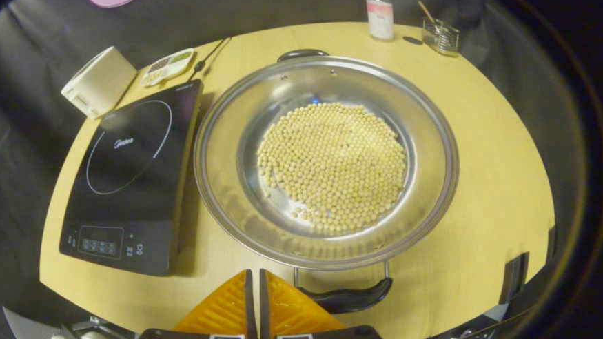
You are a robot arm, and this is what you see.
Q: Length of the straight line joining the spot at 255,98 and the pot at 326,159?
A: About 0.133 m
Q: From where this photo was taken, how far away is the pot at 326,159?
A: About 0.282 m
Q: For the spot at 320,87 and the spot at 182,291, how much farther from the camera is the first?
A: About 0.104 m
Q: Let me know whether the induction cooktop at 134,173 is farther from the camera than 0.1 m. (yes/no)
A: Yes
